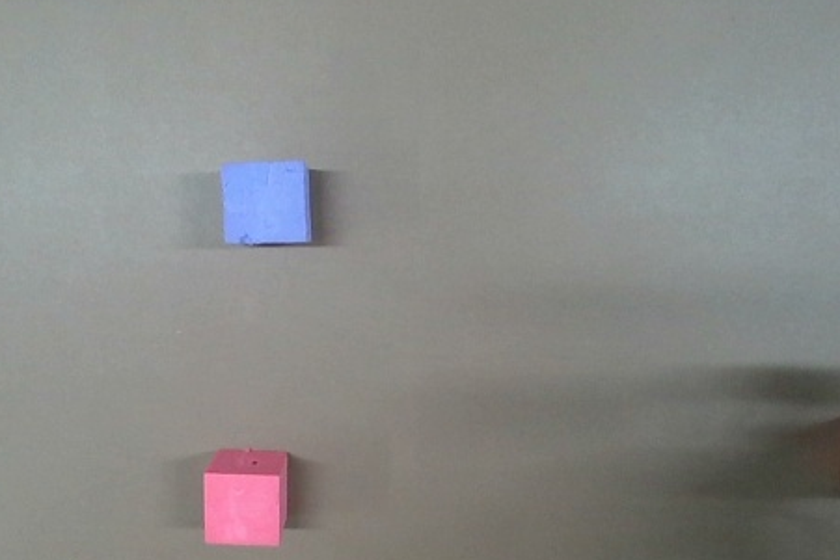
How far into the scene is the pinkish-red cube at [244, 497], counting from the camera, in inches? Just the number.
22.3

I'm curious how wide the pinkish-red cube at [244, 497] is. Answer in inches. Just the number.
2.6

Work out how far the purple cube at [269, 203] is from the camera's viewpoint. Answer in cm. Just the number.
53.0

